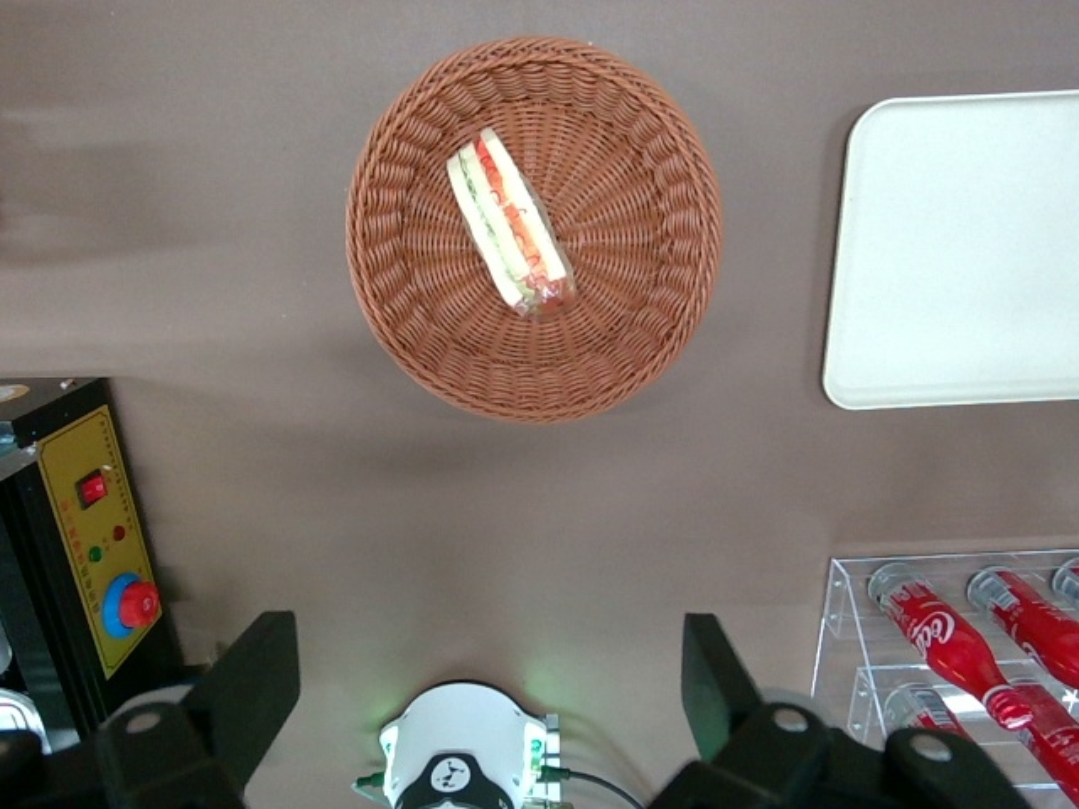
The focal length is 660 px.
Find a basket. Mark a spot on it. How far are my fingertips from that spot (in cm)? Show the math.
Where the fingertips would meet: at (495, 622), depth ≈ 16.3 cm
Basket: at (398, 304), depth ≈ 54.7 cm
Ahead = object depth − fingertip depth = 54.7 − 16.3 = 38.4 cm
Right of the fingertips ≈ -11.0 cm
Down from the fingertips ≈ -14.4 cm
Distance = √(ahead² + right² + down²) = √(38.4² + (-11.0)² + (-14.4)²) = 42.5 cm
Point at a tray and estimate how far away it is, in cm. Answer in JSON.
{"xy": [961, 253], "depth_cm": 57.2}
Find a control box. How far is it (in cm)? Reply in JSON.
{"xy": [95, 540], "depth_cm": 57.2}
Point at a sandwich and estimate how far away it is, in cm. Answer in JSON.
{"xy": [509, 223], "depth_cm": 46.6}
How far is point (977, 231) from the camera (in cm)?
56.6
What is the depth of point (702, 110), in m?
0.529
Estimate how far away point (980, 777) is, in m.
0.090
